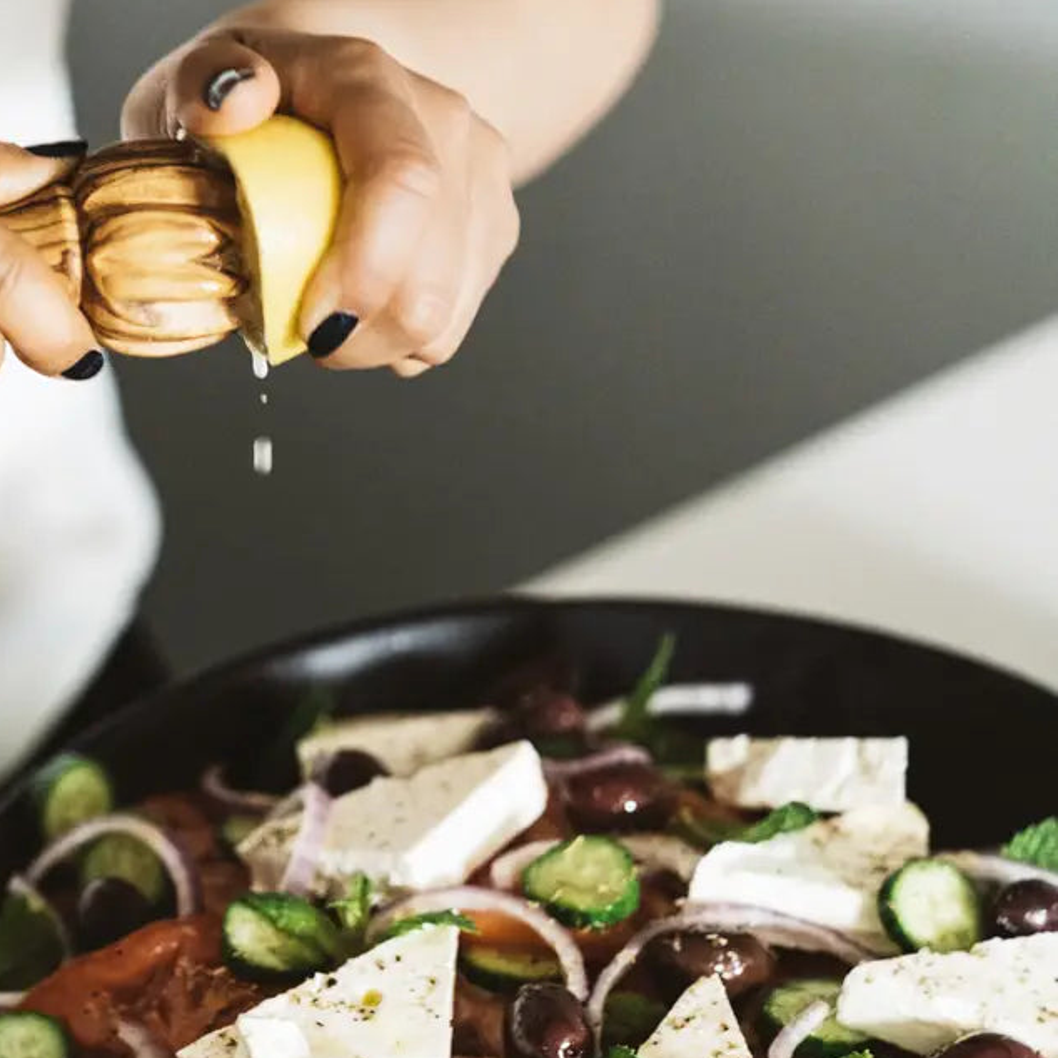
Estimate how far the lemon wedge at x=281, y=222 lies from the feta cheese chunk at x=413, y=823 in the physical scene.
approx 17.0 centimeters
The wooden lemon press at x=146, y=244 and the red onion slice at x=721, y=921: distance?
It's about 21.0 centimeters.
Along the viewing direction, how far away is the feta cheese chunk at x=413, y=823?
About 66.3 centimeters from the camera.
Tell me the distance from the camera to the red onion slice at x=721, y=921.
Looks like 63.9 centimeters.
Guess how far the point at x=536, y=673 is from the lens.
It's 73.3 centimeters away.
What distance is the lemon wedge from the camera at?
Its depth is about 55.1 centimeters.
